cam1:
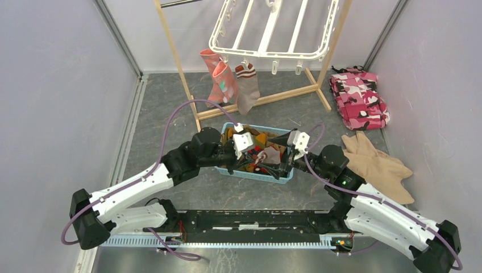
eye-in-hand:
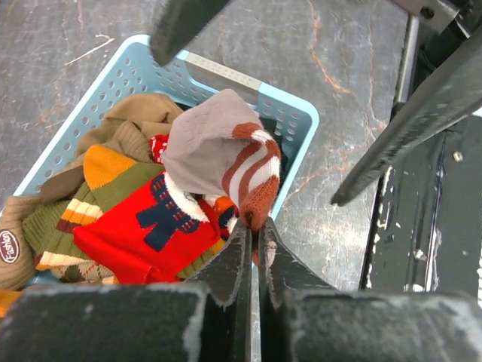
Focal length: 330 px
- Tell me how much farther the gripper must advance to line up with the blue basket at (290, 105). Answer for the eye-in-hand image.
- 0.168 m
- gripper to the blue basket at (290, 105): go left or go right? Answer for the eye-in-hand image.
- right
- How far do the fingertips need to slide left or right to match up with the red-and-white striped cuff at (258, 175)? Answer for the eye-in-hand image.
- 0.001 m right
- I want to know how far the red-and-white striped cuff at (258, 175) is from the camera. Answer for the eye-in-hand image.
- 0.136 m
